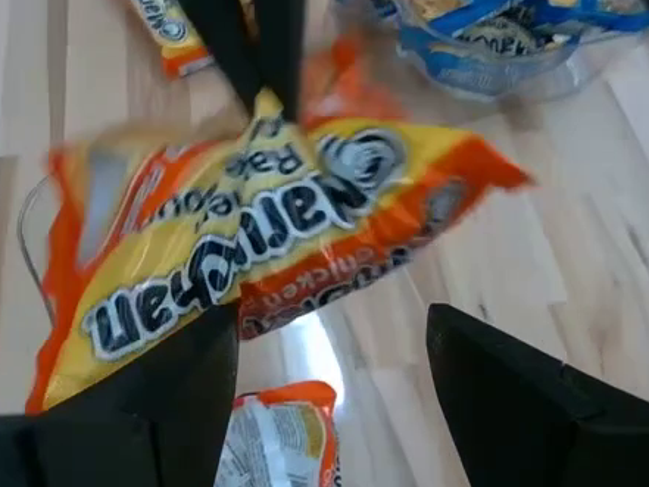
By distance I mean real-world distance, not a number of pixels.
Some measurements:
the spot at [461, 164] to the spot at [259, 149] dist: 1.8 inches
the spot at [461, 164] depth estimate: 4.3 inches
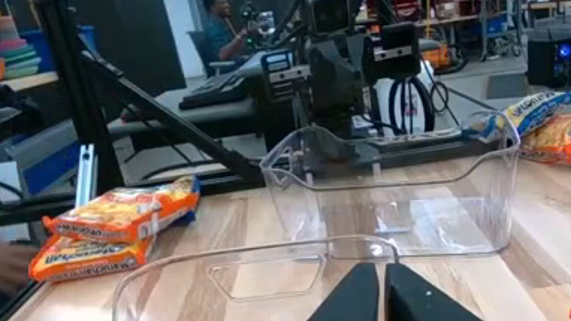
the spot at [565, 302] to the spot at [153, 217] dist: 18.2 inches
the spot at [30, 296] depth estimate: 22.3 inches
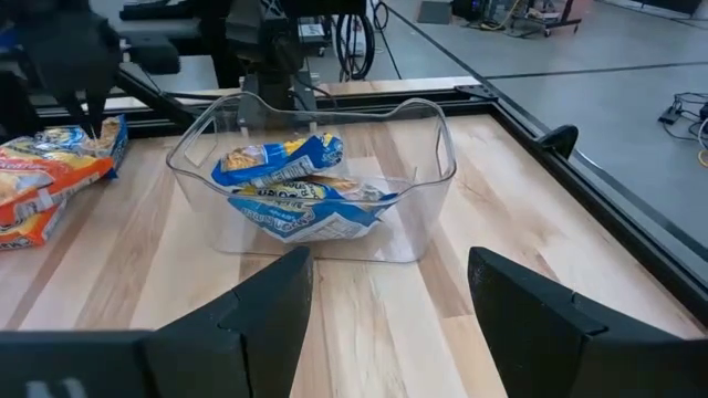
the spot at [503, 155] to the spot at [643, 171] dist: 100.1 inches
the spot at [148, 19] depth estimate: 28.3 inches
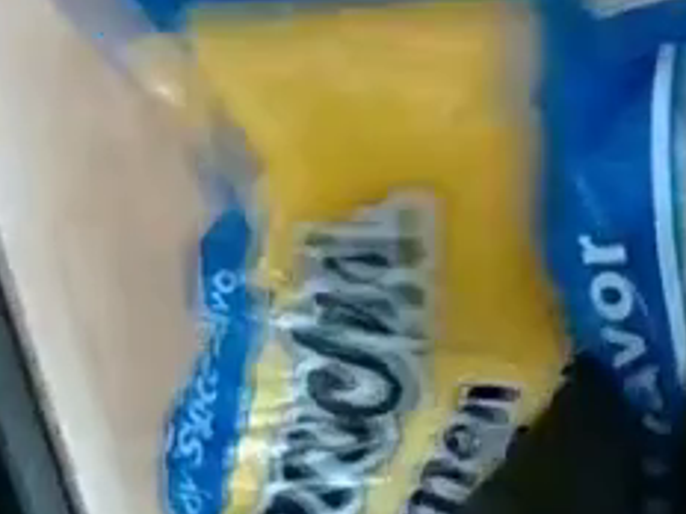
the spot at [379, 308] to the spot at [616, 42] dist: 1.4 inches
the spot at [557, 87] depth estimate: 3.4 inches
